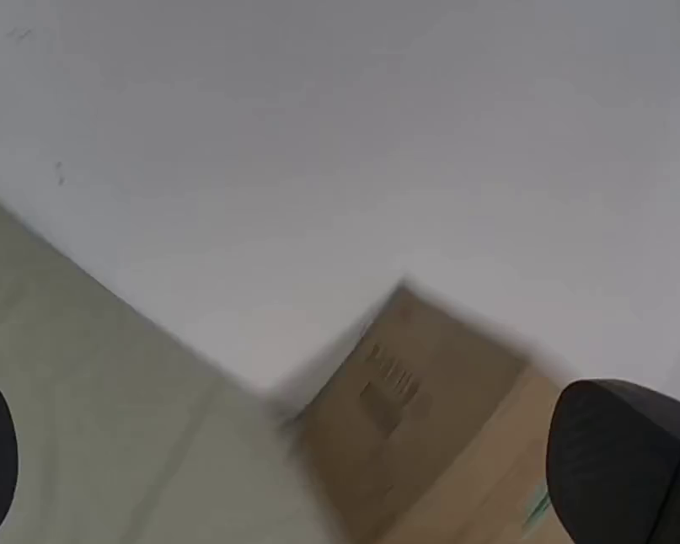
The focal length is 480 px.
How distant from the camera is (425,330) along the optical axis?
1133mm

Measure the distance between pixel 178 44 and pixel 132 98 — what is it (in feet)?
0.599

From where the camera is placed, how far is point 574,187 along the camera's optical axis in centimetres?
148.2

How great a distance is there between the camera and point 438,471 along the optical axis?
0.819 m

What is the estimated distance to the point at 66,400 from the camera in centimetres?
61.5

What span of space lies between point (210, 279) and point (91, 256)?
314 millimetres

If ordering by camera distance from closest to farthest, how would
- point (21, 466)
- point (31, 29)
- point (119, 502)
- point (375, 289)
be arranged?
1. point (21, 466)
2. point (119, 502)
3. point (31, 29)
4. point (375, 289)

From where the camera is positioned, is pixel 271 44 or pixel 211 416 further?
pixel 271 44

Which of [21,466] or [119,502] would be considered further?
[119,502]

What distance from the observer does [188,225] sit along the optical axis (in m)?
1.171

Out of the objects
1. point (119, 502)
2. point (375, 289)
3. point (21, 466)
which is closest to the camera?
point (21, 466)

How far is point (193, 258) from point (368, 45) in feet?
2.442

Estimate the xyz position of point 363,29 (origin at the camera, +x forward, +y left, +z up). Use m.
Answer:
(1.187, -0.077, 0.655)

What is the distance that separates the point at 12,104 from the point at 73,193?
0.289 metres

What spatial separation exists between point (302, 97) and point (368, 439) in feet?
2.793

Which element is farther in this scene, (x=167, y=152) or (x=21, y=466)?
(x=167, y=152)

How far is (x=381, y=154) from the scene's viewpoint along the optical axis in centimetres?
127.8

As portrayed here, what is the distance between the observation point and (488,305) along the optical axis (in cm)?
147.1

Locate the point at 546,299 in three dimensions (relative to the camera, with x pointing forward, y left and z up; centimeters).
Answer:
(153.2, -68.8, -11.4)

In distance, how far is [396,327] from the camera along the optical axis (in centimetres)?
124.6

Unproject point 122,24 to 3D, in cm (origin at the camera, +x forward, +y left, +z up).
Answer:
(100.2, 54.7, 61.1)

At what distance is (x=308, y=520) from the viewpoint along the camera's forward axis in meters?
0.885

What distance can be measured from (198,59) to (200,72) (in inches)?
1.43
